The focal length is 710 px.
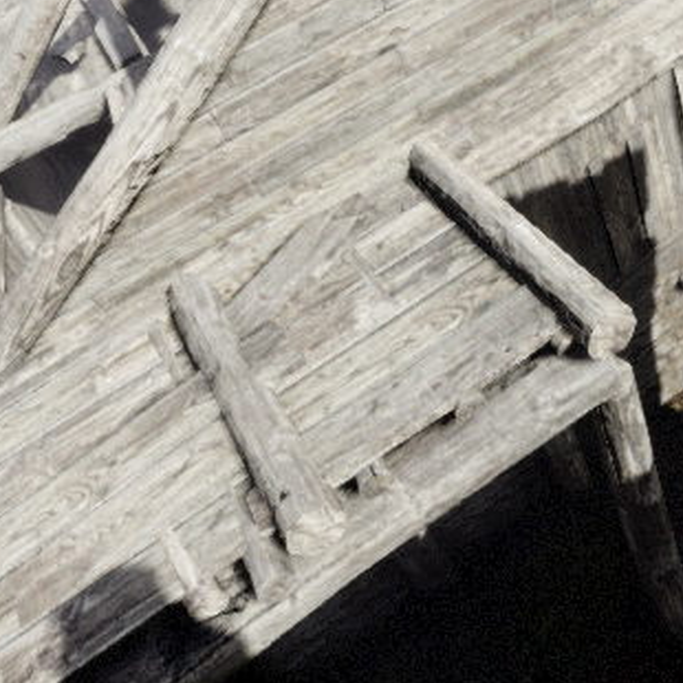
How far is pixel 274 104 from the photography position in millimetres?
5121

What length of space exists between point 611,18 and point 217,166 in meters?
3.74

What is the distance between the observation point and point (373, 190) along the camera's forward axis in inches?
229

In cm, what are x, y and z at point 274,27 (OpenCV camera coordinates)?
(-47, -219, 470)

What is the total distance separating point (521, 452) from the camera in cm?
491

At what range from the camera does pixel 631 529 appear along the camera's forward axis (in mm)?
6345

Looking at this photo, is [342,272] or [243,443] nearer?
[243,443]

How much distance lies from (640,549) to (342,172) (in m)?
4.33

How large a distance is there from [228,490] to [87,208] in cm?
215

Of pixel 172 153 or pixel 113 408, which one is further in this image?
pixel 113 408

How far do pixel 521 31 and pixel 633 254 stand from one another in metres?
3.08

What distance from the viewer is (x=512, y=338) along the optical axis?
4745mm

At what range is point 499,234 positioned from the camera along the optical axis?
5.08 metres

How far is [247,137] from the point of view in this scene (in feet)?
17.1

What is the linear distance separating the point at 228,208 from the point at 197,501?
2177 mm

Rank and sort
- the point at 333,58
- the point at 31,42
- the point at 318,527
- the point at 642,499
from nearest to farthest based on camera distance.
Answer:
the point at 318,527 < the point at 333,58 < the point at 642,499 < the point at 31,42

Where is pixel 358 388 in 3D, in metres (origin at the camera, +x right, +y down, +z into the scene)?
(0.13, 0.30, 5.00)

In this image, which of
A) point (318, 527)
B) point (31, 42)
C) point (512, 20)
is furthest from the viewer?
point (31, 42)

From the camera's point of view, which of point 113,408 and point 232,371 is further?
point 113,408

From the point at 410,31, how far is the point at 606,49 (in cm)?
207

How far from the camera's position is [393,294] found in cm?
531

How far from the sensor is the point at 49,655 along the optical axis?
189 inches

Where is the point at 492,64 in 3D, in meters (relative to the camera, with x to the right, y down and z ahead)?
(1.31, -2.38, 5.70)
